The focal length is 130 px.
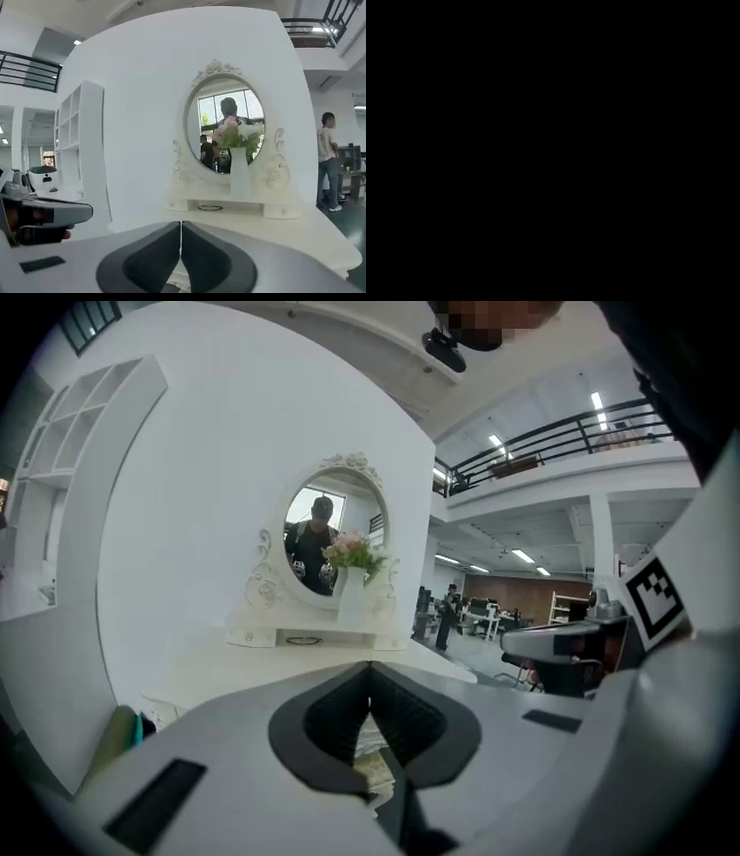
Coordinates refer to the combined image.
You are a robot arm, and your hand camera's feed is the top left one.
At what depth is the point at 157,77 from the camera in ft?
2.93

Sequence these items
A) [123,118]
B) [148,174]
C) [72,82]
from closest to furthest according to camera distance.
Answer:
[148,174] < [123,118] < [72,82]

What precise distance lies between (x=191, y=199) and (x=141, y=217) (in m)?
0.57

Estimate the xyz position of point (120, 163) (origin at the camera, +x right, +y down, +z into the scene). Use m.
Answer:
(-0.541, 0.143, 1.060)

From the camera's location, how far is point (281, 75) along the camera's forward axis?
0.56 meters

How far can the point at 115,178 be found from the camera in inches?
42.84

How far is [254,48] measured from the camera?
61.2cm

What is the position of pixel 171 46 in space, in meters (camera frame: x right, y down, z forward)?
(-0.089, -0.742, 0.855)

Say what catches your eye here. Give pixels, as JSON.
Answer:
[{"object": "round mirror", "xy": [224, 129]}]

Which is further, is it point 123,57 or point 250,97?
point 123,57

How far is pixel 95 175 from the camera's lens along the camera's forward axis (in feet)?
3.57

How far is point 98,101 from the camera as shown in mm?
1192

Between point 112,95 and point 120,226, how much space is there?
125.9cm

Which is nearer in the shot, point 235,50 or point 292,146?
point 292,146

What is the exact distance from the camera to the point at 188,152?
76.4 centimetres

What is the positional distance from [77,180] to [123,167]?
1005mm

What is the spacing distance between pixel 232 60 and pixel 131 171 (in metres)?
1.03

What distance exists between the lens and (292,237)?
0.30 meters
